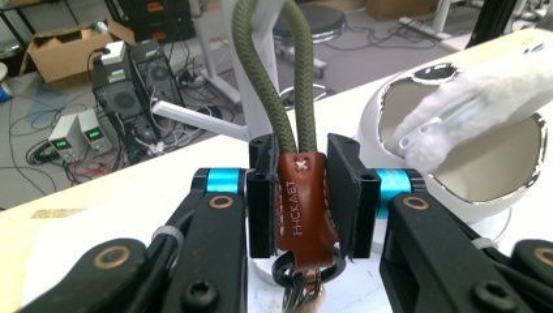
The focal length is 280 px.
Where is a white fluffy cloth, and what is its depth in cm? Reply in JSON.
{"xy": [509, 84], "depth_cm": 15.5}
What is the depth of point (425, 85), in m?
0.22
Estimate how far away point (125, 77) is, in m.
1.21
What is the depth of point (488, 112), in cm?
15.9
